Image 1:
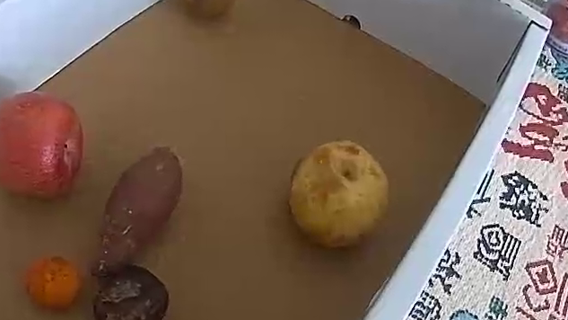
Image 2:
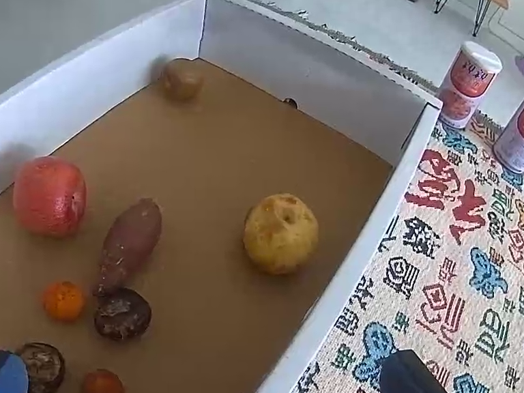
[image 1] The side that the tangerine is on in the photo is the left.
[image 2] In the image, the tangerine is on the left.
